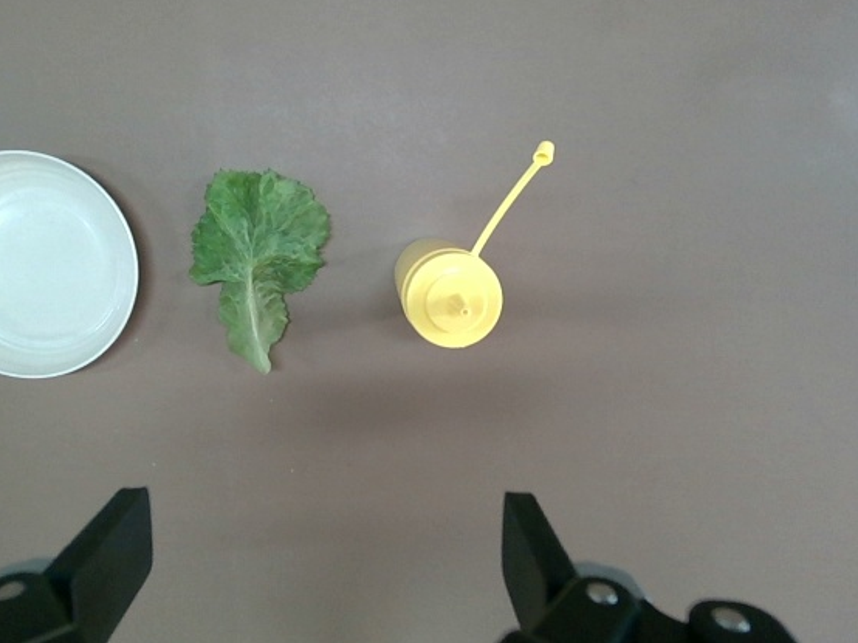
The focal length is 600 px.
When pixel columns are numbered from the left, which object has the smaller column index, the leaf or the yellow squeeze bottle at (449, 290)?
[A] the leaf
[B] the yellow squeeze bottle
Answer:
[A] the leaf
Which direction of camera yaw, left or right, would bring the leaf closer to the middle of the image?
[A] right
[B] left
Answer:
[B] left
